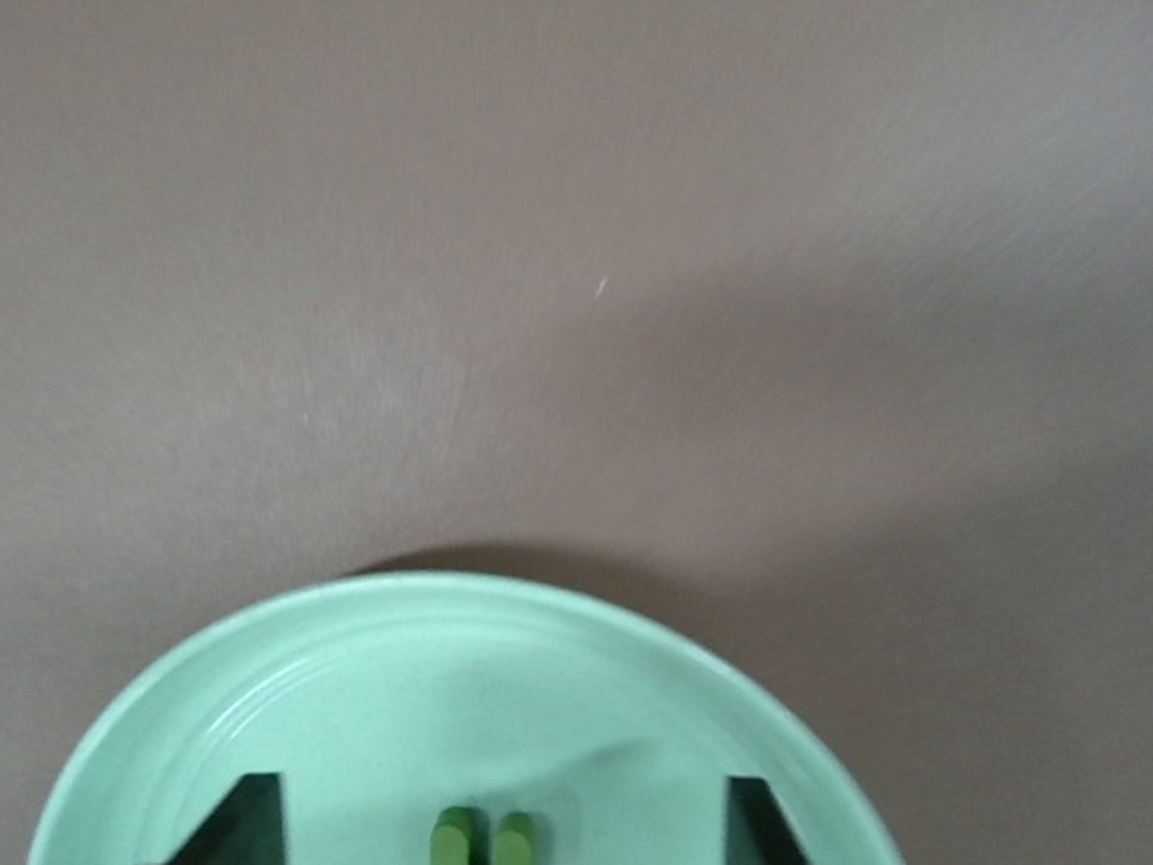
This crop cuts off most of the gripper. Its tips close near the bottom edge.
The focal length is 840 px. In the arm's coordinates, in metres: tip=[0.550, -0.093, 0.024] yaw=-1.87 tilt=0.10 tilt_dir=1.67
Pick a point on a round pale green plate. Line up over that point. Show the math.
Round pale green plate: at (403, 698)
Spot straight below the gripper: (521, 769)
Gap right in the image ≈ -0.026 m
Gap up in the image ≈ 0.018 m
Image right, in the arm's axes = (cos(yaw), sin(yaw)) = (cos(-1.87), sin(-1.87)) = (-0.295, -0.956)
Image up, in the arm's axes = (-sin(yaw), cos(yaw)) = (0.956, -0.295)
Move = gap right · image right + gap up · image up = -0.026 · (-0.295, -0.956) + 0.018 · (0.956, -0.295) = (0.025, 0.020) m
Target = tip + move = (0.550, -0.093) + (0.025, 0.020) = (0.575, -0.073) m
Distance to move = √(0.025² + 0.020²) = 0.032 m
Lined up already (within 0.02 m)? 0.032 ≥ 0.02, so no
